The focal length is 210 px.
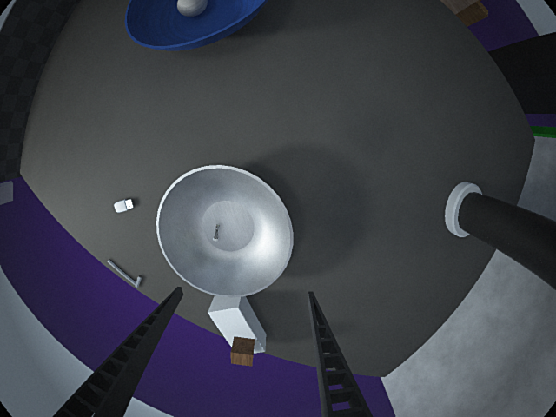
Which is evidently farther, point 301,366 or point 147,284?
point 301,366

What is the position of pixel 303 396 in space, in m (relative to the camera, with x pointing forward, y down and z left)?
(1.701, 2.134, -0.291)

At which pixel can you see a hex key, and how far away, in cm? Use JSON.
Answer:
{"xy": [125, 274], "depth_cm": 28.0}

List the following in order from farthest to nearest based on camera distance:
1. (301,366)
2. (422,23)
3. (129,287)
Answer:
(301,366) → (129,287) → (422,23)

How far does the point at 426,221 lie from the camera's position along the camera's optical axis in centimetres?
26.3

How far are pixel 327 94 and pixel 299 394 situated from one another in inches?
104.56

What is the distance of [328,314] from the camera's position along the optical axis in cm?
30.2

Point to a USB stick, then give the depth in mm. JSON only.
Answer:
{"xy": [123, 205], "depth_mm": 245}

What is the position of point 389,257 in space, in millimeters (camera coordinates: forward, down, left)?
(277, 73, -166)

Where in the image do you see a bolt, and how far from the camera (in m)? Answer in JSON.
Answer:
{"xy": [216, 233], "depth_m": 0.255}

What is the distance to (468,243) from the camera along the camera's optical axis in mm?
276

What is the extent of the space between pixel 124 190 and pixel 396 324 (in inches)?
20.41

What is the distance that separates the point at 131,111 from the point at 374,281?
433 millimetres

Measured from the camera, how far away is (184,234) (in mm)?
249

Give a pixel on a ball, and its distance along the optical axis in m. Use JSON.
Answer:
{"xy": [191, 7], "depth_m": 0.156}

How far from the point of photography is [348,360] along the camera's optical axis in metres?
0.340

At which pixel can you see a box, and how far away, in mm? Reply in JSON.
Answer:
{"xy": [237, 321], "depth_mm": 255}

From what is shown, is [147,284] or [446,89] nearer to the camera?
[446,89]

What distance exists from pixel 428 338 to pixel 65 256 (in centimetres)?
257.6

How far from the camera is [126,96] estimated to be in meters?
0.213

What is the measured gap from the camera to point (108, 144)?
0.230 metres

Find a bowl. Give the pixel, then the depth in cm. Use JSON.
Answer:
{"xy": [241, 231], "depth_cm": 26.0}

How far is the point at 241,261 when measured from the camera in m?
0.265
